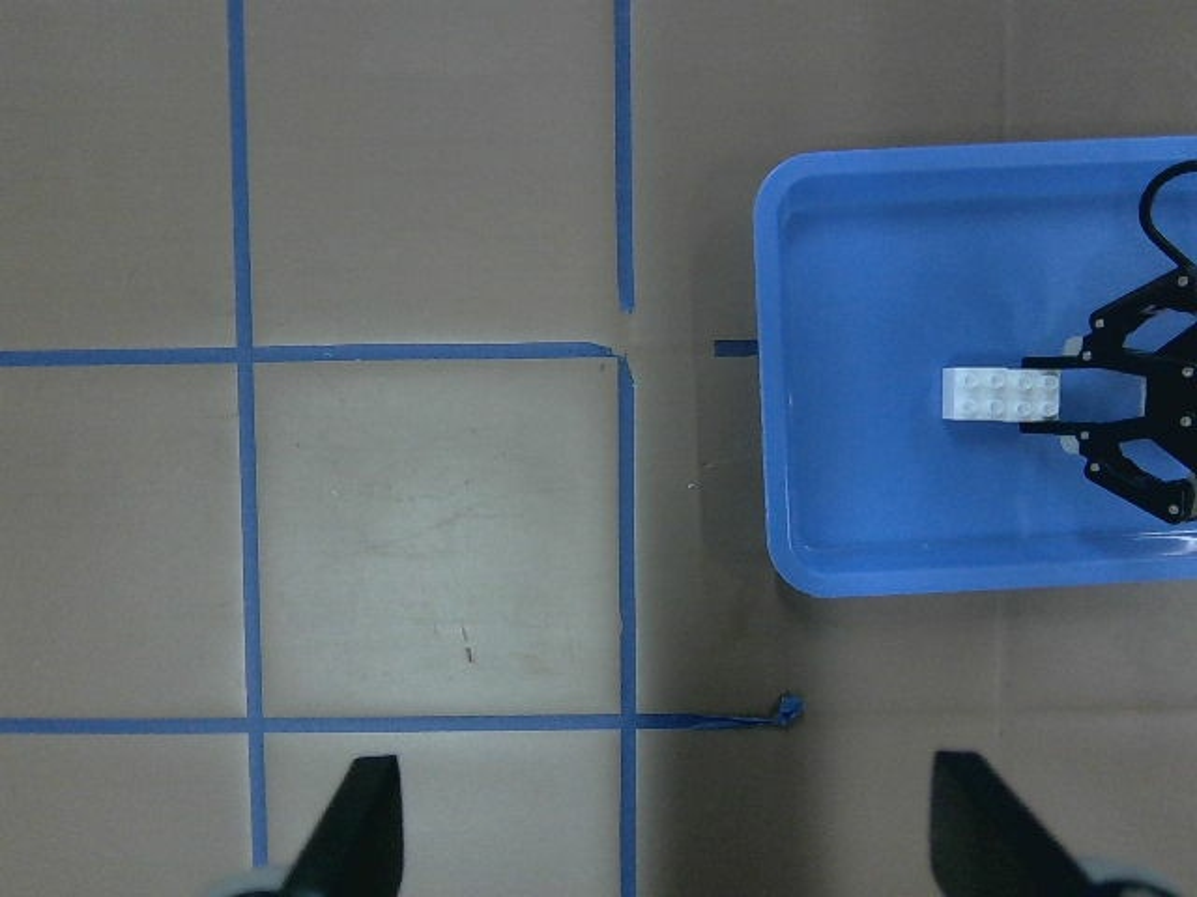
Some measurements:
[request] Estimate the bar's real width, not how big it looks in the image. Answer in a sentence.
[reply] Side to side, the width of the bar is about 0.033 m.
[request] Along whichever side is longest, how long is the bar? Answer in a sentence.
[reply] The true length of the bar, not its pixel size, is 0.068 m.
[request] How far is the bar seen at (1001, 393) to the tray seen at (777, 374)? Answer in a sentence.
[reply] The estimated distance from the tray to the bar is 0.139 m.
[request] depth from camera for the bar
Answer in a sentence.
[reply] Along the camera's viewing axis, the bar is 0.527 m out.
